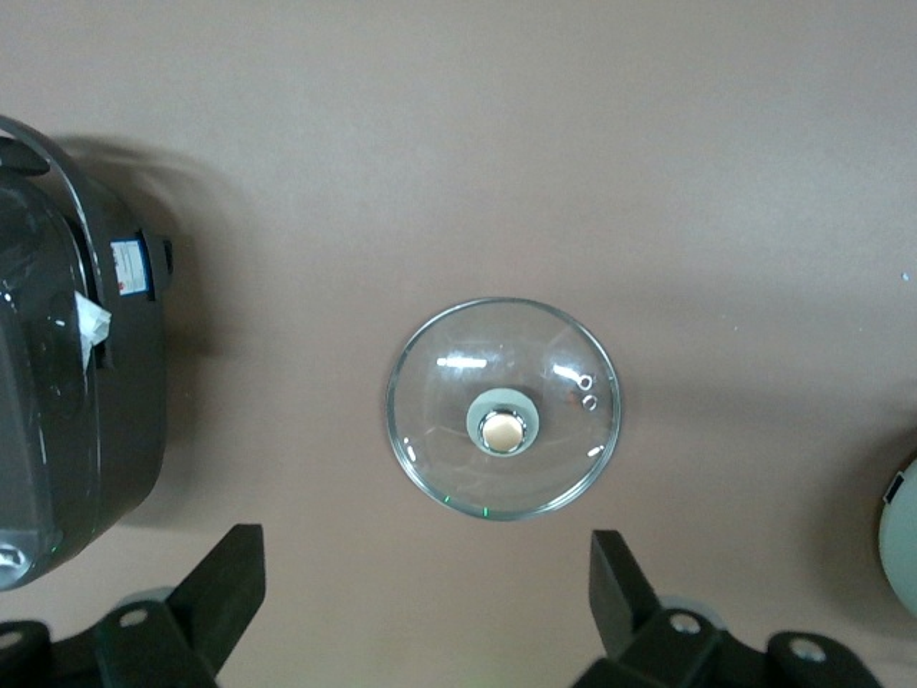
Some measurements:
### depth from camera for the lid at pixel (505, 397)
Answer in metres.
0.537 m from the camera.

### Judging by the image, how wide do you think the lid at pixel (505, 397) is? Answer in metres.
About 0.240 m, judging by the image.

